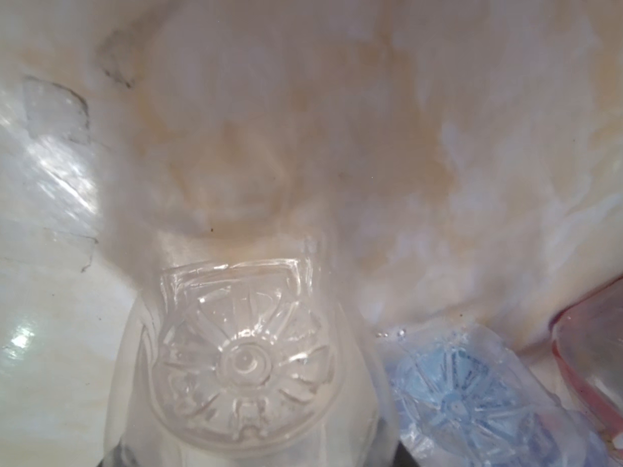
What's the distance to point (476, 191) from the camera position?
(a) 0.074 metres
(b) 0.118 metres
(b) 0.118 metres
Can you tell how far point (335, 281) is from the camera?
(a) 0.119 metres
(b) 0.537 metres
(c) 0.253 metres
(a) 0.119 metres
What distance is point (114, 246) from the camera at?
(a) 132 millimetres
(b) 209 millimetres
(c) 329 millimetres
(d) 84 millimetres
(d) 84 millimetres
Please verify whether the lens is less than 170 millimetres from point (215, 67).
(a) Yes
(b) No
(a) Yes
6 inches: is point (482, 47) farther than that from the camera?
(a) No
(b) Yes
(a) No
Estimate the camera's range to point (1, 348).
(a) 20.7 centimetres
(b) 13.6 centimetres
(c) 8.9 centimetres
(c) 8.9 centimetres
